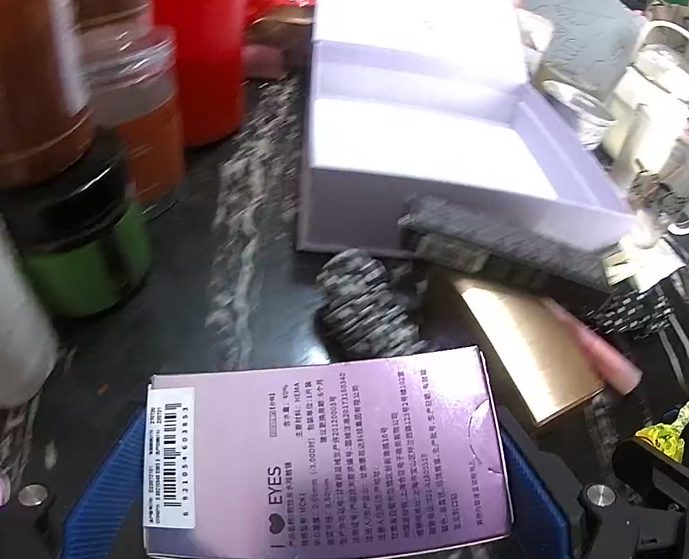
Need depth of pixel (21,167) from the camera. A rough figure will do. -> Looks like 136 millimeters.
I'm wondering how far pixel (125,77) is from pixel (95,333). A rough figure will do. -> Looks like 134 millimeters.
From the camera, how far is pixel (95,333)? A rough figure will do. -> Depth: 189 millimeters.
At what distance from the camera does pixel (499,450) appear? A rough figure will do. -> Approximately 91 millimeters.
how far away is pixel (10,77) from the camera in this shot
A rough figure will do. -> Depth: 109 millimeters.
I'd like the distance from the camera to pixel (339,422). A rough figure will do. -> Approximately 96 millimeters.
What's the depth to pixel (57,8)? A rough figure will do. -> Approximately 108 millimeters.
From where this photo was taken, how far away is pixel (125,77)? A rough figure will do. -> Pixel (125,77) sits about 177 millimeters away.
